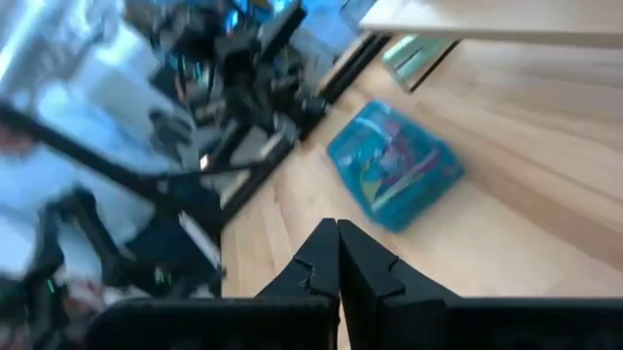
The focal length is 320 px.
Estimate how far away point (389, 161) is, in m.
0.404
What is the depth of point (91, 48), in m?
3.003
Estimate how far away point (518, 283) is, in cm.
26.3
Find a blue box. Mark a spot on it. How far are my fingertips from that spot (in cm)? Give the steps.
Where the fingertips would meet: at (341, 232), depth: about 10.9 cm
Blue box: at (399, 166), depth: about 38.1 cm
Ahead = object depth - fingertip depth = 38.1 - 10.9 = 27.2 cm
Right of the fingertips: about 9.6 cm
Down from the fingertips: about -3.2 cm
Distance = sqrt(ahead^2 + right^2 + down^2) = sqrt(27.2^2 + 9.6^2 + (-3.2)^2) = 29.0 cm
